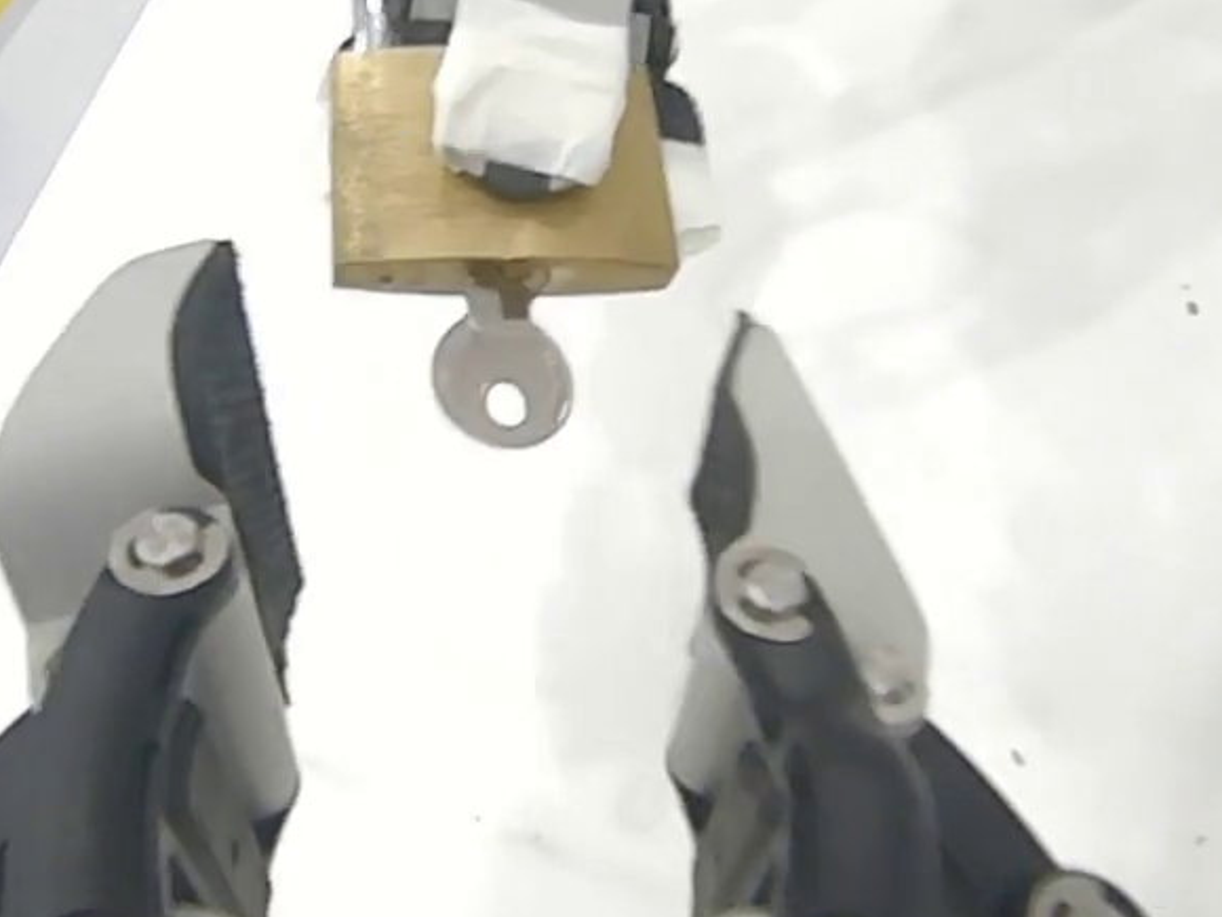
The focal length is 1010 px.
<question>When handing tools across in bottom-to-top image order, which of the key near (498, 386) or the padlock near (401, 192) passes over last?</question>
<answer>The padlock.</answer>
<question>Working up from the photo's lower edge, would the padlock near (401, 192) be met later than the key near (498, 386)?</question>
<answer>Yes.</answer>
